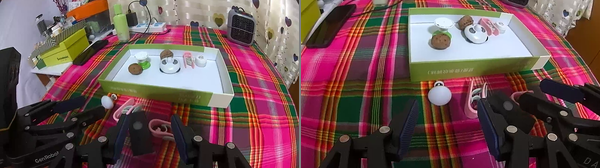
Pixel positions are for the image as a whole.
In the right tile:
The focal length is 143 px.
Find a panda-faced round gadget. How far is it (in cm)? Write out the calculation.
Pixel: (476, 33)
Edge pixels: (471, 24), (480, 44)
Size in the image = √((480 − 471)² + (44 − 24)²) = 22 px
Real size ≈ 3.9 cm
Depth = focal length × real size ÷ size in the image = 143 × 3.9 ÷ 22 = 25.3 cm
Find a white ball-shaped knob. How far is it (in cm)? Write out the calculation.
Pixel: (439, 96)
Edge pixels: (431, 88), (449, 101)
Size in the image = √((449 − 431)² + (101 − 88)²) = 22 px
Real size ≈ 2.5 cm
Depth = focal length × real size ÷ size in the image = 143 × 2.5 ÷ 22 = 16.2 cm
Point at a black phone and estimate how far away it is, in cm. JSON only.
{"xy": [329, 25], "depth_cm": 22.8}
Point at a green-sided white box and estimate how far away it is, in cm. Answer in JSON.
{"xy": [470, 67], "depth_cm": 18.1}
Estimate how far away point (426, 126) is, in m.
0.142
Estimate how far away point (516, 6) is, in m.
0.461
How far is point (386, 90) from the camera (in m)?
0.164
